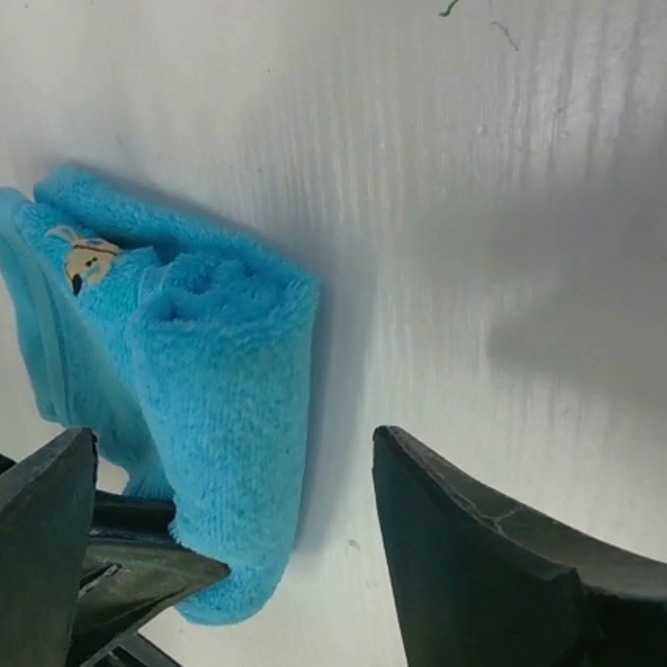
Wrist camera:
Within 2 cm, is the end effector aimed at the roll at pixel 229,454? Reply YES or NO.
=> NO.
Would the gripper still be short of the roll at pixel 229,454 after advancing 3.9 cm in the direction it points? Reply YES or NO.
=> NO.
